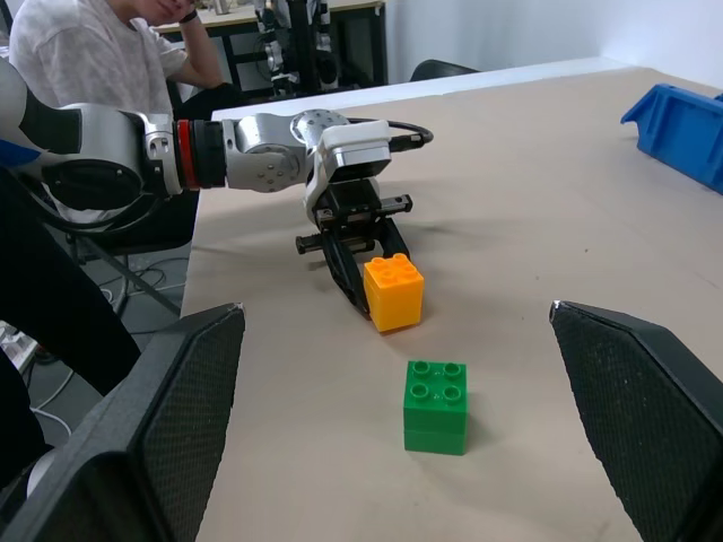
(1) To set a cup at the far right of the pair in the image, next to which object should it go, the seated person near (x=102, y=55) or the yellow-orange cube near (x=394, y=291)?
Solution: the yellow-orange cube
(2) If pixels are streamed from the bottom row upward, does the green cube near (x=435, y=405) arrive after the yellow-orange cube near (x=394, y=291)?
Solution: no
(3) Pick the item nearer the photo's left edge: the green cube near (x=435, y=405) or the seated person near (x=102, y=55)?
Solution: the seated person
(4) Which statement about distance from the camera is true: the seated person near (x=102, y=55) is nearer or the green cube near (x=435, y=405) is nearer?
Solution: the green cube is nearer
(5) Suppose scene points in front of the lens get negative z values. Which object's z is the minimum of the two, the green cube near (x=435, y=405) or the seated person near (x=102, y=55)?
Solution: the seated person
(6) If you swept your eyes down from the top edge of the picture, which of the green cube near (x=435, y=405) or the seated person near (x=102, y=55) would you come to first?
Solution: the seated person
